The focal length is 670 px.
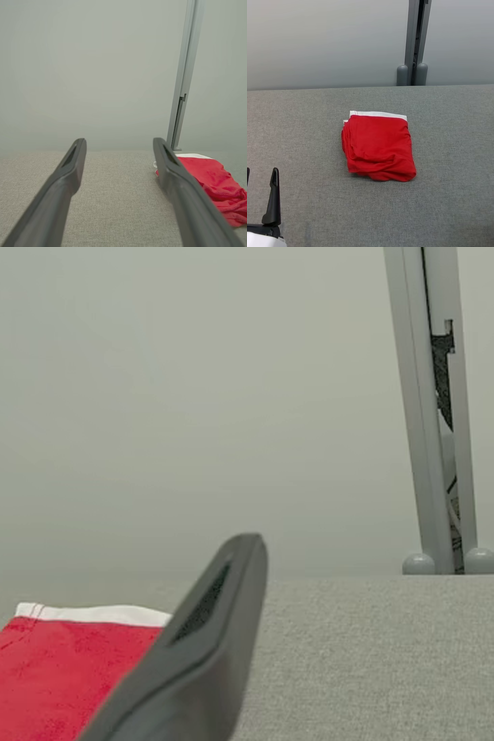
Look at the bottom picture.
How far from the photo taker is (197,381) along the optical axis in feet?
2.503

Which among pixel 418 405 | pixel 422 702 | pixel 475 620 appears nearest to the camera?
pixel 422 702

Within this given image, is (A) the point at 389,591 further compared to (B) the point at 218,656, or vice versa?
(A) the point at 389,591

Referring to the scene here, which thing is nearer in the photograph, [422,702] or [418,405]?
[422,702]

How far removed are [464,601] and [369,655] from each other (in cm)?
9.1

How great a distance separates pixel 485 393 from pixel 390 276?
0.156 metres

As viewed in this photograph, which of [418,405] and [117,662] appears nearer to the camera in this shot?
[117,662]

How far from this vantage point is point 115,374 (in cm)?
79.2

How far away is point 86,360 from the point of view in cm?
79.6

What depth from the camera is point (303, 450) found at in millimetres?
751

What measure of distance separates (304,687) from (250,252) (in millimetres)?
487

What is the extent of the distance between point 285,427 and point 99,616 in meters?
0.387

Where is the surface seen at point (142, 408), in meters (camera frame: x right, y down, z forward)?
(-0.115, -0.098, 0.796)

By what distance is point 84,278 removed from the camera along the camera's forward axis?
761 millimetres

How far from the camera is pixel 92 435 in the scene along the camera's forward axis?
83.0 cm

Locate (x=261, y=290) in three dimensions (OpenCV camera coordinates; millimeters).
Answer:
(15, -212, 704)

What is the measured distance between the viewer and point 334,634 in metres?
0.408

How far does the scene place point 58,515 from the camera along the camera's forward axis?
0.887 meters

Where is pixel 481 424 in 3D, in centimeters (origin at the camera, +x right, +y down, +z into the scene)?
(24.9, -7.6, 68.2)

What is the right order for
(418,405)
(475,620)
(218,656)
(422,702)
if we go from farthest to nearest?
(418,405) → (475,620) → (422,702) → (218,656)

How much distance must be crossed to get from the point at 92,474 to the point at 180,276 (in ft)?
0.866

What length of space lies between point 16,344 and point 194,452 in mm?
230

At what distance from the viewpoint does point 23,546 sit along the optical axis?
92.2 cm
